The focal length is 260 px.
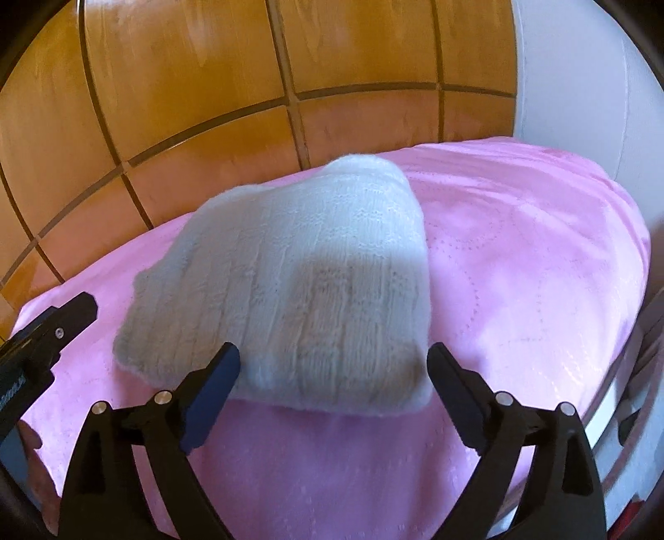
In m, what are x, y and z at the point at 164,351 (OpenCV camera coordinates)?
(-0.105, 0.045, 0.134)

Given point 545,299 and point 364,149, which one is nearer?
point 545,299

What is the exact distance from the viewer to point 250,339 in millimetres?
130

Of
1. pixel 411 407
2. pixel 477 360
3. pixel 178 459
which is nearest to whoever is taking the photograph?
pixel 178 459

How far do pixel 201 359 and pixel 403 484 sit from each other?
0.467ft

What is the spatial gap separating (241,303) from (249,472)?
0.386 ft

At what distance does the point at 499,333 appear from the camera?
174 millimetres

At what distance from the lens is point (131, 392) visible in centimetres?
19.3

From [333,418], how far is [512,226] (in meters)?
0.302

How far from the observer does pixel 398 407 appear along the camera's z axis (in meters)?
0.114

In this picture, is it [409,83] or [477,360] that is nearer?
[477,360]

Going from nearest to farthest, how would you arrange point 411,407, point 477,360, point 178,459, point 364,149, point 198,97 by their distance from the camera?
point 178,459 < point 411,407 < point 477,360 < point 198,97 < point 364,149

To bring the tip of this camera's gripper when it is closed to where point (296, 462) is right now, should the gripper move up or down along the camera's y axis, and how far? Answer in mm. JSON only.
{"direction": "down", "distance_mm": 81}

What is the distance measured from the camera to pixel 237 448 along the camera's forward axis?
0.471 feet

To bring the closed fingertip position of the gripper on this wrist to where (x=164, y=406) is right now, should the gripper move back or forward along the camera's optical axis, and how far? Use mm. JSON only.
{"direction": "back", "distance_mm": 64}

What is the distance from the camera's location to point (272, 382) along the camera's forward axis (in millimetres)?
120

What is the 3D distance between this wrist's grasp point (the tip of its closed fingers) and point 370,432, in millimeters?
66

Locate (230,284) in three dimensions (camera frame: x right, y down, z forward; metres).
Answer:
(-0.064, 0.002, 0.156)

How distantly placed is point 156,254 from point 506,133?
3.689ft

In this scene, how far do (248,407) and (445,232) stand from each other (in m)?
0.269

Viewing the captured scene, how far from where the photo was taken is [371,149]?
0.589 metres

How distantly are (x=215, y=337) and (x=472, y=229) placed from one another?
290 millimetres

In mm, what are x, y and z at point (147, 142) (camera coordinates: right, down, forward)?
(-392, -296, 382)

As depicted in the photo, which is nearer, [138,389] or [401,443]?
[401,443]

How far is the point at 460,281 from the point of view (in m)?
0.219

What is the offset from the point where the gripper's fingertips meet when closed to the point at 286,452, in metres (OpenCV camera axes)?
(-0.030, 0.077, 0.011)

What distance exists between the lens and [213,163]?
483mm
